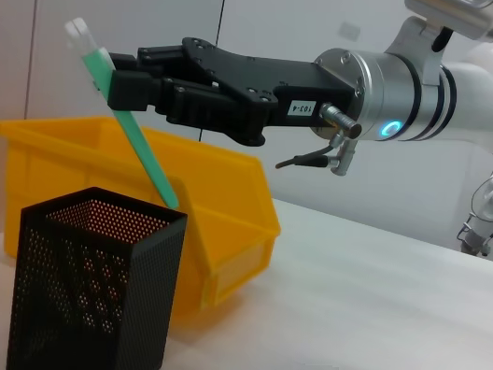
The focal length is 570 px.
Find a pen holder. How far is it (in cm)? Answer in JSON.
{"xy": [98, 261], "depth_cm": 30.1}
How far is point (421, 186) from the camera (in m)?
0.81
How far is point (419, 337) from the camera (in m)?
0.50
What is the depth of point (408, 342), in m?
0.48
